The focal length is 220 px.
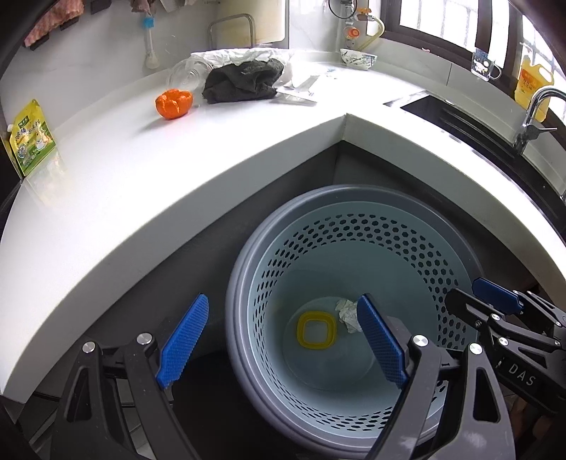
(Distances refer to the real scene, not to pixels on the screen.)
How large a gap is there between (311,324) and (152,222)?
13.20 inches

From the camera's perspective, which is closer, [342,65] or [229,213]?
[229,213]

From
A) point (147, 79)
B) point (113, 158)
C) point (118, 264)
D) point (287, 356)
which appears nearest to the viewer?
point (118, 264)

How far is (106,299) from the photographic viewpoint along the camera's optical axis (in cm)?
10.5

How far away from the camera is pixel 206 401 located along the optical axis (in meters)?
0.228

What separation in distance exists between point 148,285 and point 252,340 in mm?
90

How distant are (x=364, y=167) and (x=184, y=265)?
0.781 feet

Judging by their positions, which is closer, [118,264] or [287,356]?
[118,264]

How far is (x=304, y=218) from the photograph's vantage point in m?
0.226

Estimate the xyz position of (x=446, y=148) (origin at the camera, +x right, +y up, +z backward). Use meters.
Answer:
(0.184, 0.100, -0.178)

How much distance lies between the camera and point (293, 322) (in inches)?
14.73

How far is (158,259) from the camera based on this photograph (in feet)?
0.427

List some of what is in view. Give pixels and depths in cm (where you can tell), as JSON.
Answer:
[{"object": "grey perforated bin", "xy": [237, 318], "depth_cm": 14.5}, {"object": "dark cloth", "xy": [244, 81], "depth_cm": 20.3}, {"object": "yellow-green packet", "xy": [32, 137]}, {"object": "yellow ring", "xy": [300, 332]}, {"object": "faucet", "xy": [534, 110]}, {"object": "clear plastic wrapper", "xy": [297, 90]}]

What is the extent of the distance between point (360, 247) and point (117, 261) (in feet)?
0.924

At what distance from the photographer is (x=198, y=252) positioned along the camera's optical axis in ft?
0.539

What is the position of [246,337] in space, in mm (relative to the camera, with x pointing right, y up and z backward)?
(-26, -72, -143)

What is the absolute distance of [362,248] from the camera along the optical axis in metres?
0.293

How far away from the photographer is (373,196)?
227 millimetres
